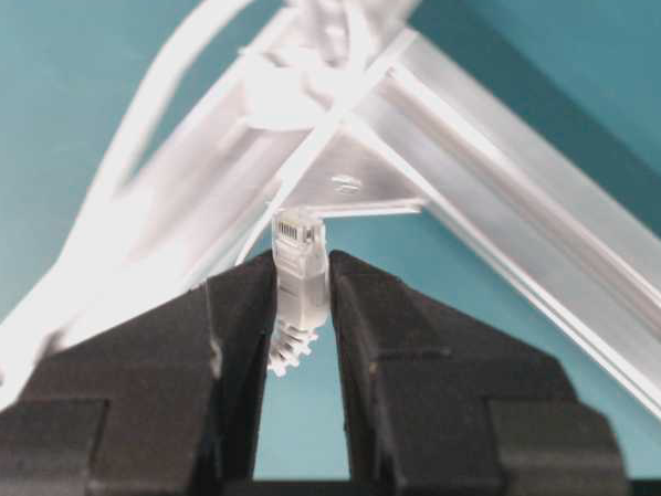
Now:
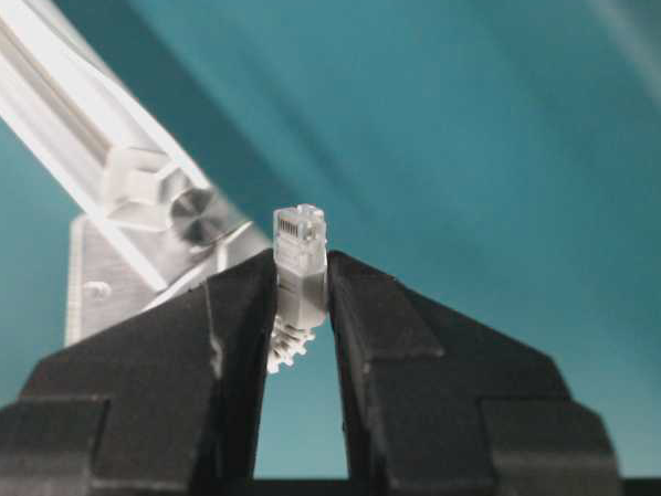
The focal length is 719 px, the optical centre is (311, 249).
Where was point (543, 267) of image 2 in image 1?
out of view
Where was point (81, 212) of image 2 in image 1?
out of view
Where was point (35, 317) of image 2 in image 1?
out of view
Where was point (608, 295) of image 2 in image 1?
out of view
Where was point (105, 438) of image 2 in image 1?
on the gripper
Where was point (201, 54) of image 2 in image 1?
out of view
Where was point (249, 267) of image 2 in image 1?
on the gripper
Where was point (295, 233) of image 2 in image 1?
moved
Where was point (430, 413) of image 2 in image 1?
on the gripper
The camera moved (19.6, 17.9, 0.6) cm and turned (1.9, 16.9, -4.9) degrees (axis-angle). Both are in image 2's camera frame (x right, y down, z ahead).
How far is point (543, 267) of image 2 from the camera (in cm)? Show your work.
Match in image 1: out of view, so can't triangulate
Estimated depth: about 23.7 cm
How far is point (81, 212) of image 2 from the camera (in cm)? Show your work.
Match in image 1: out of view, so can't triangulate
Estimated depth: about 21.4 cm
